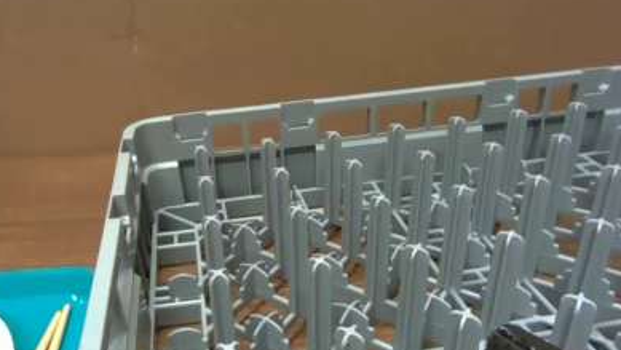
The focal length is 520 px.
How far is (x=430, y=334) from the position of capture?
33.5 cm

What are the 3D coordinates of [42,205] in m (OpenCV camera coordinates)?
(-0.278, 0.032, 0.505)

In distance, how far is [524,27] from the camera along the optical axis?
601 mm

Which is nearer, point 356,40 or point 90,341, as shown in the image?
point 90,341

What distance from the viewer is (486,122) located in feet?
1.632

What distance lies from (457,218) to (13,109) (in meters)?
0.524

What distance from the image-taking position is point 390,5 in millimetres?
573

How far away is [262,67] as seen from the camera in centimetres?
59.0

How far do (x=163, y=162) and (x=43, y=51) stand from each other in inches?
9.67

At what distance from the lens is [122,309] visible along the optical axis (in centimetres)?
25.6

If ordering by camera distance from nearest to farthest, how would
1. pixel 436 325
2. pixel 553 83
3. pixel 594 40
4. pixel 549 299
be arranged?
pixel 436 325, pixel 549 299, pixel 553 83, pixel 594 40

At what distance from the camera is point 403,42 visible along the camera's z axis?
1.945 feet

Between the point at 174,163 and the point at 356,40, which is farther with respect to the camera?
the point at 356,40

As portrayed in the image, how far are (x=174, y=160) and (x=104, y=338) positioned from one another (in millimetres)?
257

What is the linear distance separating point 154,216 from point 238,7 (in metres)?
0.253

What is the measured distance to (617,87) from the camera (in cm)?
51.8

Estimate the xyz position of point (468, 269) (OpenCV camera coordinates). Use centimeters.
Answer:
(11.2, 6.8, 39.7)

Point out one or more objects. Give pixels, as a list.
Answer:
- rack (431,275)
